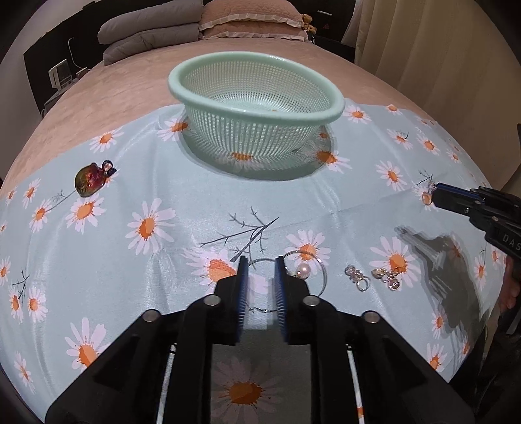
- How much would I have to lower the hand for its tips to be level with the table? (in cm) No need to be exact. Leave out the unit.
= 2
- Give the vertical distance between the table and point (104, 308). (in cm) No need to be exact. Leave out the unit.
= 0
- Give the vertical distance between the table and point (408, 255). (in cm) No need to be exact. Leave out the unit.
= 0
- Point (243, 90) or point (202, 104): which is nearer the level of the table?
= point (243, 90)
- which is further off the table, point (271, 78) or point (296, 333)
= point (296, 333)
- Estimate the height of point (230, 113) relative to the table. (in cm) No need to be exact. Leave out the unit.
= 7
